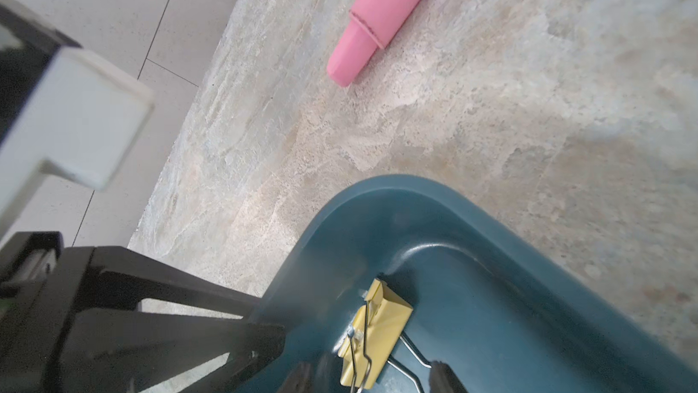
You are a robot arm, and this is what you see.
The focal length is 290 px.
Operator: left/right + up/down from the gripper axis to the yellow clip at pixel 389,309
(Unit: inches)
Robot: The gripper should go 0.4 inches to the right and 0.8 inches down.
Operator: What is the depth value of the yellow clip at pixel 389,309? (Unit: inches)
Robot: That's 5.9 inches.
